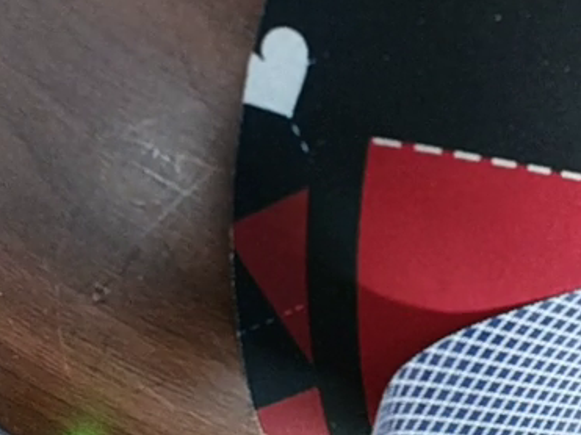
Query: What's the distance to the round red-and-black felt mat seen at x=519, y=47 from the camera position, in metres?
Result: Approximately 0.084 m
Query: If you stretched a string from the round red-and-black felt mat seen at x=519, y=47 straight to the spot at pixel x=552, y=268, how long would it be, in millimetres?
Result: Approximately 47 mm
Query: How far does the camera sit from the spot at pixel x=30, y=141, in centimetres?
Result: Approximately 9.7 cm
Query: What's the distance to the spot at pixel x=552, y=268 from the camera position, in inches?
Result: Approximately 4.0 in
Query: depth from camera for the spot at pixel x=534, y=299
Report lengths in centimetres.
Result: Approximately 10.4 cm
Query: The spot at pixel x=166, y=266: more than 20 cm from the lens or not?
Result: No
